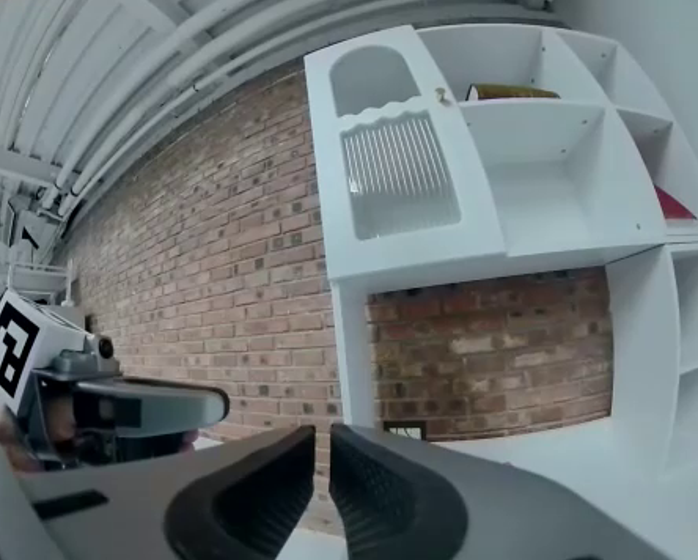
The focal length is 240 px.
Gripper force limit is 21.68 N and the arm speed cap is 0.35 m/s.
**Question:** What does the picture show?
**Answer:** A gripper's dark fingertips point toward a white shelving unit with a cabinet door, set against a brick wall.

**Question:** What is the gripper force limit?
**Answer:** 21.68 N

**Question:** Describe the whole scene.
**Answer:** A white shelving unit with open compartments and a closed door with a ribbed panel stands against a red-brown brick wall. White pipes run along the ceiling at the upper left, and another gripper-like device with a black-and-white marker is at the left. Two dark gripper fingers reach in from the bottom.

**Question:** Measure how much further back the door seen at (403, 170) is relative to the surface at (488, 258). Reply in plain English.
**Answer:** 2.3 inches farther.

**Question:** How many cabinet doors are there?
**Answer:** One

